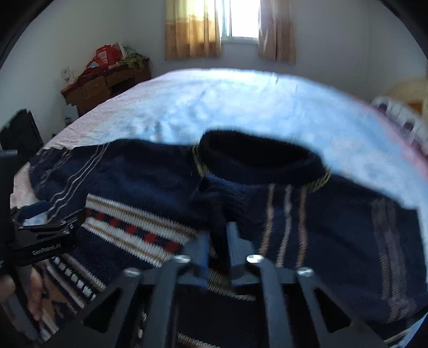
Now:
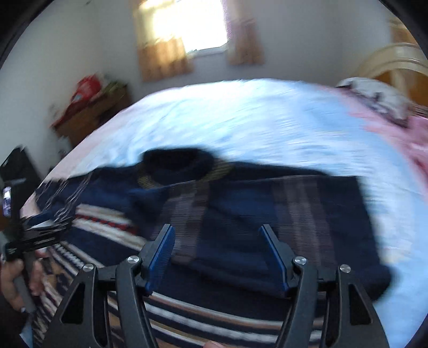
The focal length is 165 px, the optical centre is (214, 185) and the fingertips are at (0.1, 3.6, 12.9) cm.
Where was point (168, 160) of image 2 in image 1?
[237, 149]
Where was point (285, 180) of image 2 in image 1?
[378, 204]
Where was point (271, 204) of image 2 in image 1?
[372, 230]
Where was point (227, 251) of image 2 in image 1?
[335, 282]
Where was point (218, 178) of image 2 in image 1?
[316, 190]
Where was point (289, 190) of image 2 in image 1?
[382, 217]
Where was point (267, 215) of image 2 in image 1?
[369, 244]
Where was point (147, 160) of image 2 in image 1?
[206, 143]
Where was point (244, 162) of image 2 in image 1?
[340, 176]
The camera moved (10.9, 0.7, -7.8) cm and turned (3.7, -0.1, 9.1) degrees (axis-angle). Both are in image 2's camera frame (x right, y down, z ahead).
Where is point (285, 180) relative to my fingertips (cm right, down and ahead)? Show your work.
In image 1: (378, 204)
Lens distortion: too large to triangulate
Estimated depth ≈ 20.1 cm
Right of the camera ≈ 9.2 cm
Down from the camera ≈ -0.6 cm
From the fingertips = (right, down, depth) − fingertips = (9.2, -0.6, 20.1) − (0.1, 3.6, 12.9) = (9.1, -4.2, 7.2) cm
Would closing now pinch that exact spot? no
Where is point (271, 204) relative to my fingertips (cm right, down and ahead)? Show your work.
In image 1: (372, 230)
Lens distortion: too large to triangulate
Estimated depth ≈ 18.6 cm
Right of the camera ≈ 6.8 cm
Down from the camera ≈ 2.3 cm
From the fingertips = (right, down, depth) − fingertips = (6.8, 2.3, 18.6) − (0.1, 3.6, 12.9) = (6.7, -1.3, 5.7) cm
Would closing now pinch that exact spot? no
